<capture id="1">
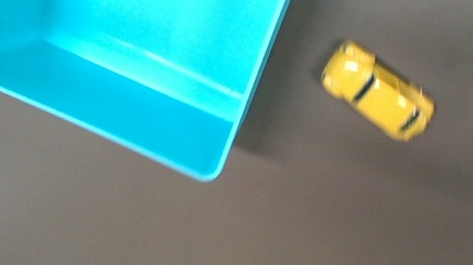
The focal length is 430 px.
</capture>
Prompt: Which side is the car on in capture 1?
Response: right

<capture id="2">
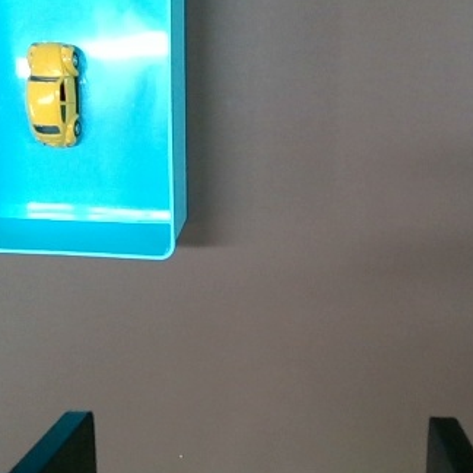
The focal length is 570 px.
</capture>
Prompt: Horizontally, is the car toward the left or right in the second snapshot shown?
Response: left

